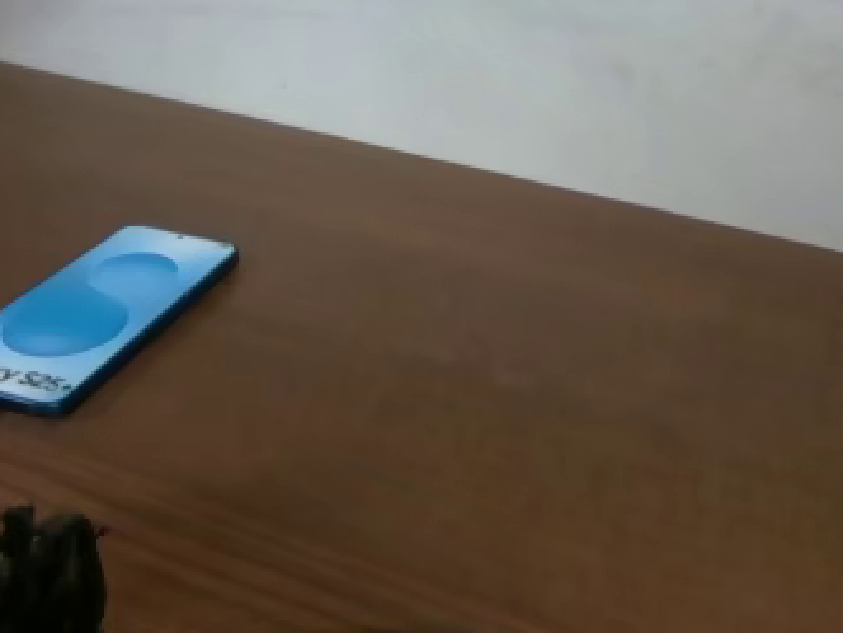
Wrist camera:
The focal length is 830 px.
1. how far is the slippery-looking phone in front of gripper along the direction its pointing
About 24.6 cm.
2. What direction, left or right, puts the gripper in line with the slippery-looking phone?
Going by the photo, left.
